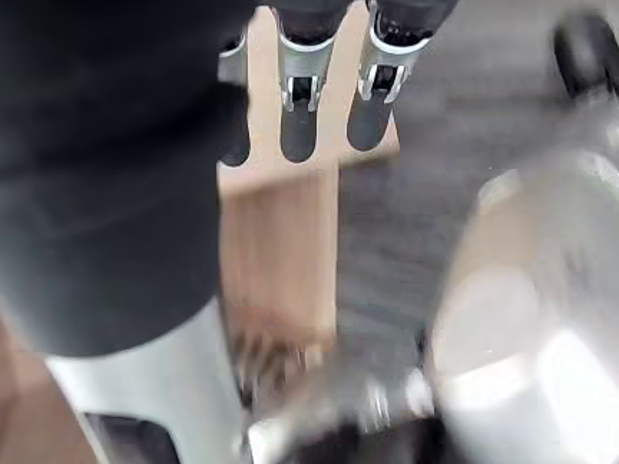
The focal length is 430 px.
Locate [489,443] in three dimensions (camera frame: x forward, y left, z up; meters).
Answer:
(0.192, -0.076, -0.090)

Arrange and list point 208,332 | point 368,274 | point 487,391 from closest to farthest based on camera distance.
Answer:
1. point 208,332
2. point 487,391
3. point 368,274

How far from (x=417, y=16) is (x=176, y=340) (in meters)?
0.100

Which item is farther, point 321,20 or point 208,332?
point 321,20

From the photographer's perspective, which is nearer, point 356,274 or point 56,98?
point 56,98

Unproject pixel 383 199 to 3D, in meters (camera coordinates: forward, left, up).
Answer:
(0.876, -0.140, 0.062)

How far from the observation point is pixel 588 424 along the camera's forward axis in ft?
0.651

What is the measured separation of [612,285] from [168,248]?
25.6 cm

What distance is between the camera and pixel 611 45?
627mm

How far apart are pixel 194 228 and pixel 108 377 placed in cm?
2.6

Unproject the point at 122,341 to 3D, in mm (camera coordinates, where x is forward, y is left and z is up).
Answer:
(60, 28, -16)

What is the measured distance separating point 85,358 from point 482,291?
0.630 ft

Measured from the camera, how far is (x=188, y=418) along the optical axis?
67 mm

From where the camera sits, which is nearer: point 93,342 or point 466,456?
point 93,342

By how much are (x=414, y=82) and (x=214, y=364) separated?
30.98 inches

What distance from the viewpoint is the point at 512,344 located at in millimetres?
190

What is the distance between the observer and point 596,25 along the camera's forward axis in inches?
24.73

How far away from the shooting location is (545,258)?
9.39 inches

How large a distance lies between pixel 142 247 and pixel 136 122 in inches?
0.66

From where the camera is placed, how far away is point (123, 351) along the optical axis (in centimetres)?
6.1

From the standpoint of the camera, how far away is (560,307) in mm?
205

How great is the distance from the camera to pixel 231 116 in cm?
6.5

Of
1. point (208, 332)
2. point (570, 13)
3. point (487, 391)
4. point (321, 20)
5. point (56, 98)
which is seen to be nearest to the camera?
point (56, 98)
